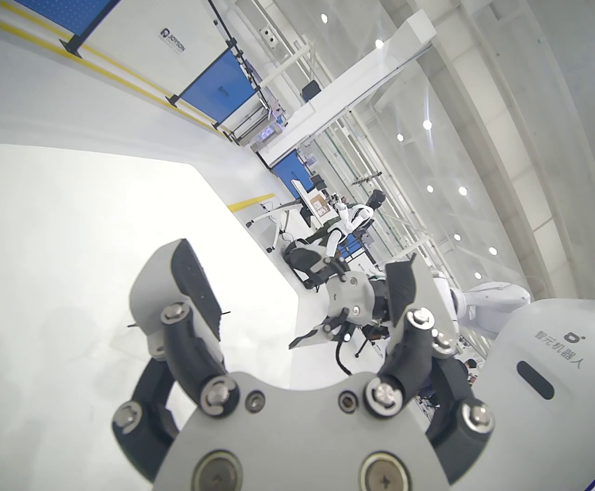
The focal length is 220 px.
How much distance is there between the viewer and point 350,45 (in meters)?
4.309

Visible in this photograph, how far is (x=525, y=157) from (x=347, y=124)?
3.727 metres

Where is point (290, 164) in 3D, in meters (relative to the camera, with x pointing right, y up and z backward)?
(-0.295, 2.094, -5.720)

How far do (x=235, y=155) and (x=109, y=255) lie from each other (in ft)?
14.686

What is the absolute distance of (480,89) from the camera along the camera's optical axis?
314.6cm

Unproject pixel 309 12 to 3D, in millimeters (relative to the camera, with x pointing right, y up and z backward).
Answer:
(141, 4829, -4291)

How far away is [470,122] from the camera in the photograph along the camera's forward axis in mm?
3817

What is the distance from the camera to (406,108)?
4.593 meters

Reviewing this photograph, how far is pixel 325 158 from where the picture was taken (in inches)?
232.12

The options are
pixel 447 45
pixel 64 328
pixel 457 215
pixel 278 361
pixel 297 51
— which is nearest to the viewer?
pixel 64 328

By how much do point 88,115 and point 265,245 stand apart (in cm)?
199.8

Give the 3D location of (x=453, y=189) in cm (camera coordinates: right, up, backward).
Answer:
(344.0, 126.8, -493.7)

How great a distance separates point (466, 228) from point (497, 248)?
799mm

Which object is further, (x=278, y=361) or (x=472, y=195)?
(x=472, y=195)

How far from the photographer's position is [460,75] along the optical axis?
10.169 ft

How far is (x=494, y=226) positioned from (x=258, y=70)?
6228mm

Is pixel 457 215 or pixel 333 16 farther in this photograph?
pixel 457 215

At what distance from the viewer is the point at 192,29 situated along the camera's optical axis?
2189 millimetres

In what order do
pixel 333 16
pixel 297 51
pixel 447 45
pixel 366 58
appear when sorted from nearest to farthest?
pixel 447 45
pixel 366 58
pixel 333 16
pixel 297 51

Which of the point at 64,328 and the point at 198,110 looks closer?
the point at 64,328

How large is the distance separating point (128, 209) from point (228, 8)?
594.4cm

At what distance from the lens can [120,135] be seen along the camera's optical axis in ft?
5.588

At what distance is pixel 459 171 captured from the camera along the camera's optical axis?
182.05 inches
